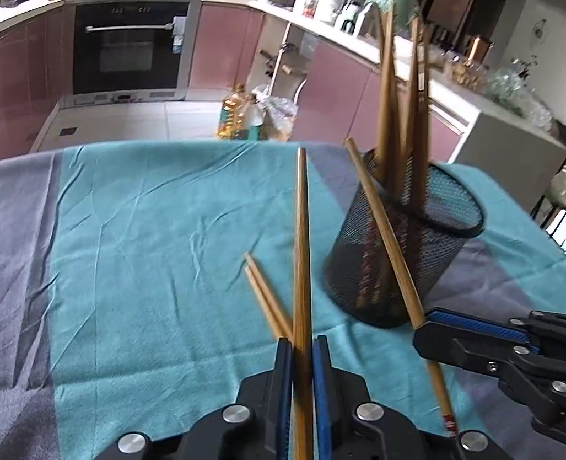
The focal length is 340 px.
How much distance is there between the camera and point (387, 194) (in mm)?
176

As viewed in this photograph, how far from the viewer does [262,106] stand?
172.5cm

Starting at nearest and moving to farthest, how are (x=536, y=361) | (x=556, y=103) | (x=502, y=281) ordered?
(x=536, y=361) < (x=502, y=281) < (x=556, y=103)

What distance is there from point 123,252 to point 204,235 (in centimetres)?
6.3

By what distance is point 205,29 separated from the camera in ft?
6.339

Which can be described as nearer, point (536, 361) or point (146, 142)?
point (536, 361)

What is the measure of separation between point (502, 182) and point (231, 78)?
200.4cm

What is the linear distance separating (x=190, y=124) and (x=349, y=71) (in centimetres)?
122.2

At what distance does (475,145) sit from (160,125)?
1762 millimetres

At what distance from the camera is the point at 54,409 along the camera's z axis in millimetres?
131

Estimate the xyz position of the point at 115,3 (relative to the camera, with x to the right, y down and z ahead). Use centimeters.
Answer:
(-104.7, -143.2, 157.0)

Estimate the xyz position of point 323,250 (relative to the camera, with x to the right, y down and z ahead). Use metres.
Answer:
(0.033, 0.017, 0.275)

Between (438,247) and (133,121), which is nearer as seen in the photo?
(438,247)

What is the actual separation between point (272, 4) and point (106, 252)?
2.075 metres

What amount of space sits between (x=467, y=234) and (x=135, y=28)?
2.299m

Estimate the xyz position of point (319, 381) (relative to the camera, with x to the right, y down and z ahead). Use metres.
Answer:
(0.010, 0.043, 0.090)

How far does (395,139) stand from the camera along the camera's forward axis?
0.696 feet

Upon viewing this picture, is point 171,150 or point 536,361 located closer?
point 536,361

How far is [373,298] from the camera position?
21.7cm

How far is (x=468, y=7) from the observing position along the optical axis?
2775 mm

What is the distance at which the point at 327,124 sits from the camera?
1220 mm

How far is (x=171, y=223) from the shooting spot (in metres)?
0.258

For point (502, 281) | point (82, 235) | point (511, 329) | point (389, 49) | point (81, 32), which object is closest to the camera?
point (511, 329)
